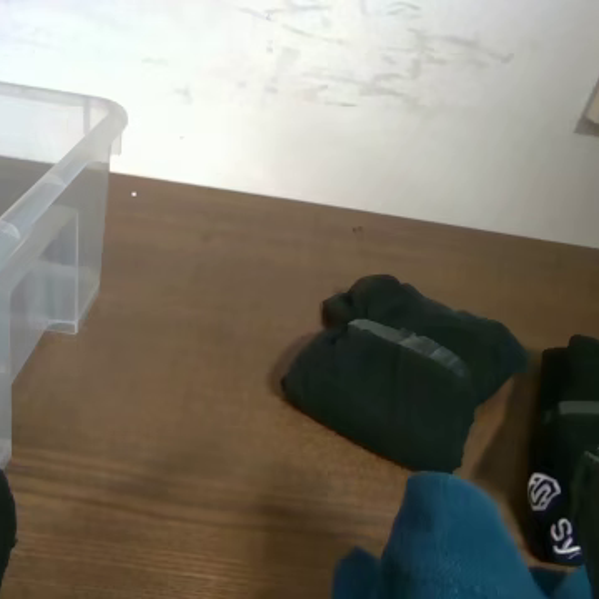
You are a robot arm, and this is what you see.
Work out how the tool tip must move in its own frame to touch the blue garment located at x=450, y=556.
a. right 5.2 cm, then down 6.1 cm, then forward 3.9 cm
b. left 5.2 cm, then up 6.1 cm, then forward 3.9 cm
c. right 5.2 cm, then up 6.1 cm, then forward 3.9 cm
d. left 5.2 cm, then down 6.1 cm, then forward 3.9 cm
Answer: a.
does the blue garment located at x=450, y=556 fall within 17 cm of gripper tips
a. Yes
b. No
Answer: a.
